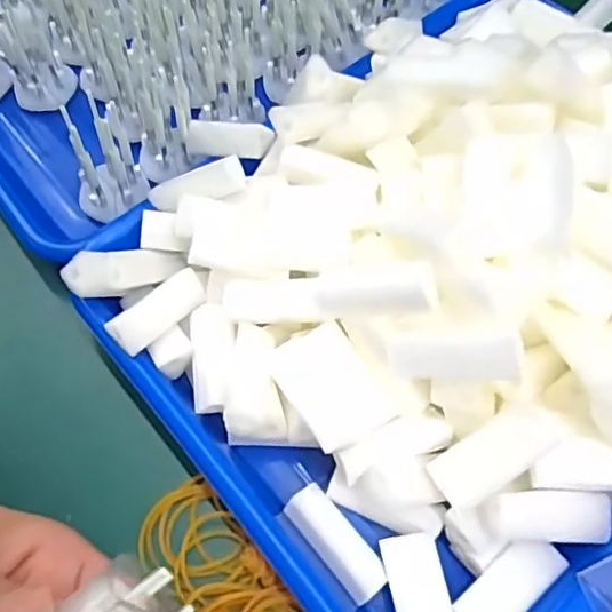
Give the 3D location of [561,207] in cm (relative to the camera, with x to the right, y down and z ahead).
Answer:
(9.3, -3.9, 25.6)

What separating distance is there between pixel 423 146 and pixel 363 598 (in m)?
0.184

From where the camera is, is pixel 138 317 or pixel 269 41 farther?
pixel 269 41

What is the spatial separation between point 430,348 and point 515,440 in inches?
1.74

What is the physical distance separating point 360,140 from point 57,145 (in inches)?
7.59

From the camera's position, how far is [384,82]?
27.9cm

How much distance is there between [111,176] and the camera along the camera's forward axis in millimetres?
346

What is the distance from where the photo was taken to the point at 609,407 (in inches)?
9.92

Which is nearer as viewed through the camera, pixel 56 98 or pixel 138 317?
pixel 138 317

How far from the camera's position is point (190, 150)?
336 mm

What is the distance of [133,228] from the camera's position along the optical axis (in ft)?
1.021

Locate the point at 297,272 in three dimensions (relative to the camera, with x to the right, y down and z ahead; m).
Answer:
(-0.005, -0.016, 0.282)

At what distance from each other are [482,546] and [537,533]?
0.021 metres

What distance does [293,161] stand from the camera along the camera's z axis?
0.285m

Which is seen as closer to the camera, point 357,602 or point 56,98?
point 357,602

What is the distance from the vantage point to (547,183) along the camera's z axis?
10.19 inches

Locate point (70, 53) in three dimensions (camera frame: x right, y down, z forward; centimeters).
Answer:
(-15.4, -16.6, 39.0)

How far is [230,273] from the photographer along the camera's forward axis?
11.38 inches

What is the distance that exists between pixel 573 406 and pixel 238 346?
13.1 cm

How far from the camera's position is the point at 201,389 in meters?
0.273

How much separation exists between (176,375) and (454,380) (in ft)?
0.390
